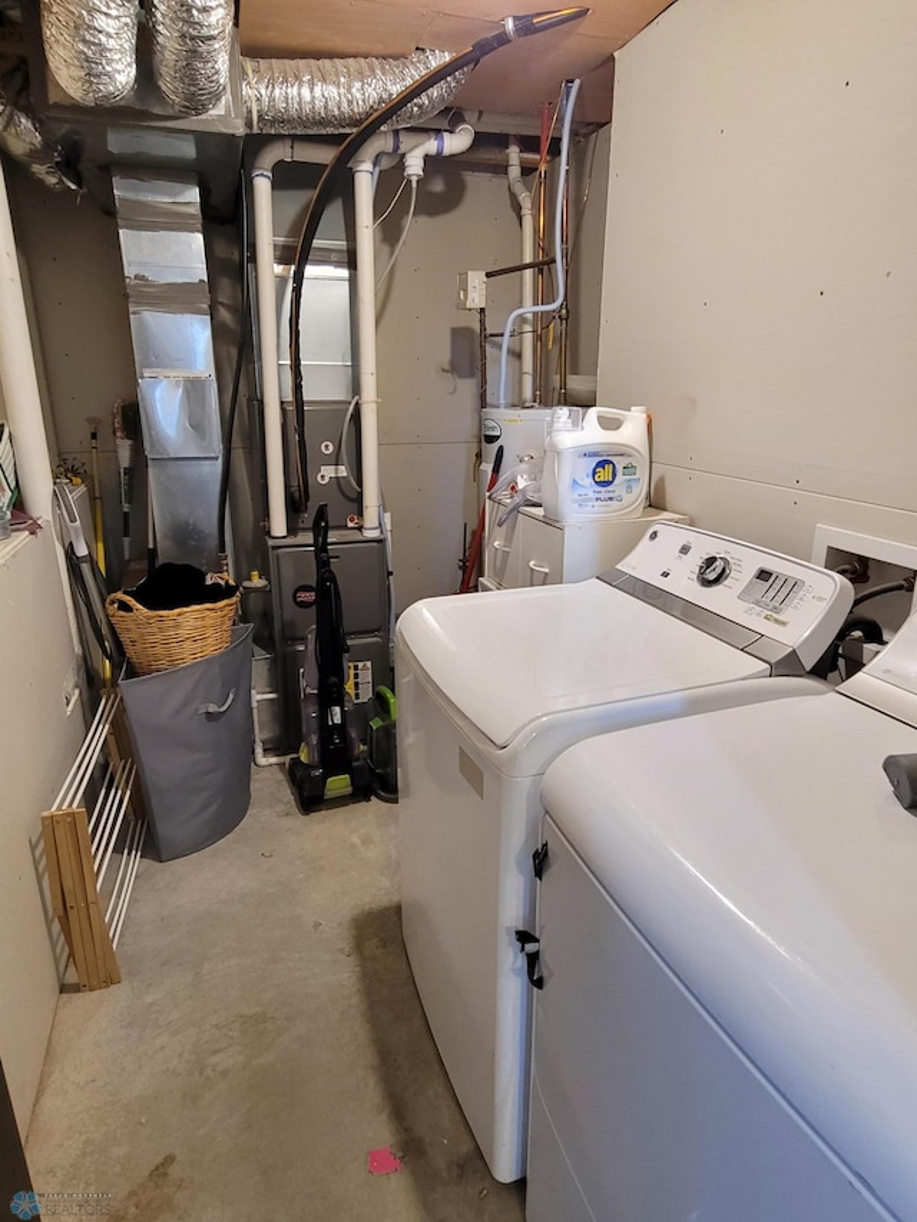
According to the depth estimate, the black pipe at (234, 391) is 10.4 feet from the camera.
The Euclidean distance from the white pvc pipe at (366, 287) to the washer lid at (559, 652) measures 5.7 feet.
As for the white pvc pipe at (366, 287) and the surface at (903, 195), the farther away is the white pvc pipe at (366, 287).
